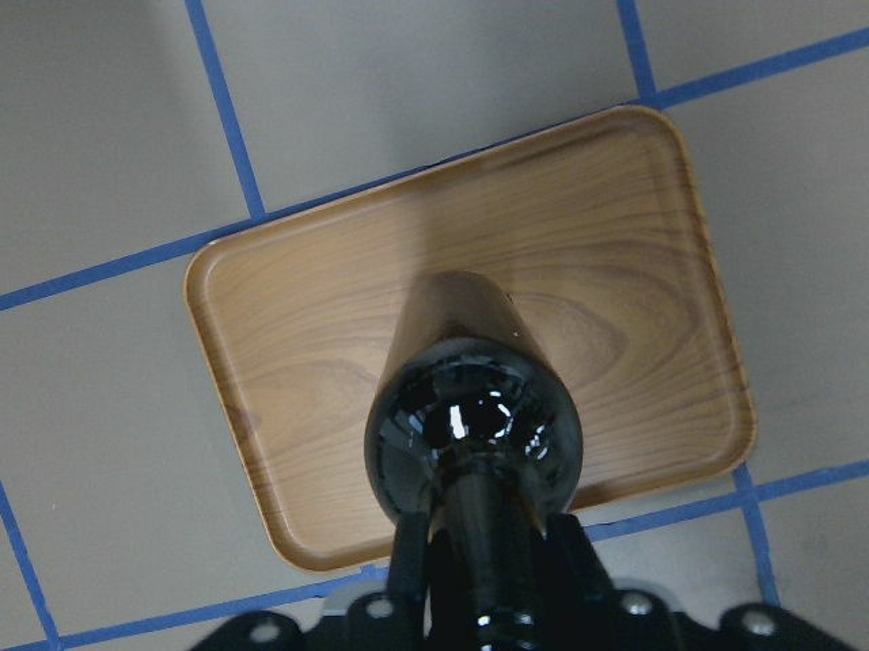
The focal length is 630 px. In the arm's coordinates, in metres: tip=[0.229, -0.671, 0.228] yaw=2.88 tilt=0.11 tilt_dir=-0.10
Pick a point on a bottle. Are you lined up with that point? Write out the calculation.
Bottle: pixel (475, 429)
Going straight down, the gripper lands at: (498, 374)
Offset right in the image: about -0.005 m
Offset up in the image: about 0.023 m, ignoring height (the point only appears below the landing spot because of the viewpoint)
Image right, in the arm's axes = (cos(yaw), sin(yaw)) = (cos(2.88), sin(2.88)) = (-0.966, 0.259)
Image up, in the arm's axes = (-sin(yaw), cos(yaw)) = (-0.259, -0.966)
Move = offset right * image right + offset up * image up = -0.005 * (-0.966, 0.259) + 0.023 * (-0.259, -0.966) = (-0.001, -0.024) m
Target = tip + move = (0.229, -0.671) + (-0.001, -0.024) = (0.228, -0.695) m
Distance to move = sqrt((-0.001)^2 + (-0.024)^2) = 0.024 m
Lined up (within 0.02 m)? 0.024 >= 0.02, so no
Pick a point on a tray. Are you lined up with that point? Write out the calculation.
Tray: pixel (596, 271)
Going straight down, the gripper lands at: (498, 374)
Offset right in the image: about 0.057 m
Offset up in the image: about 0.064 m
Image right, in the arm's axes = (cos(yaw), sin(yaw)) = (cos(2.88), sin(2.88)) = (-0.966, 0.259)
Image up, in the arm's axes = (-sin(yaw), cos(yaw)) = (-0.259, -0.966)
Move = offset right * image right + offset up * image up = 0.057 * (-0.966, 0.259) + 0.064 * (-0.259, -0.966) = (-0.072, -0.047) m
Target = tip + move = (0.229, -0.671) + (-0.072, -0.047) = (0.157, -0.718) m
Distance to move = sqrt((-0.072)^2 + (-0.047)^2) = 0.086 m
Lined up (within 0.02 m)? 0.086 >= 0.02, so no
